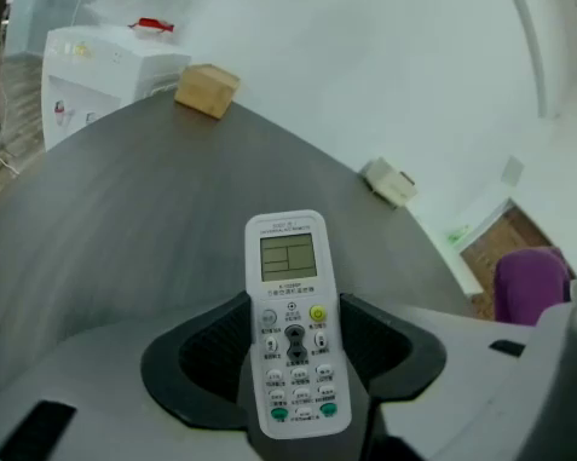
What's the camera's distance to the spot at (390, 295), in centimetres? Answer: 28.1
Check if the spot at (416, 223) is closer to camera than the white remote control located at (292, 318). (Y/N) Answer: N
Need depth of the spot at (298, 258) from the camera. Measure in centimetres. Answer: 9.8
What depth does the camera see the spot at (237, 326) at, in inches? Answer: 3.1
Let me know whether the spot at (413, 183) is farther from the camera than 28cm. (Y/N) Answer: Y
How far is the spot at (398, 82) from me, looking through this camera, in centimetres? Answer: 48.2
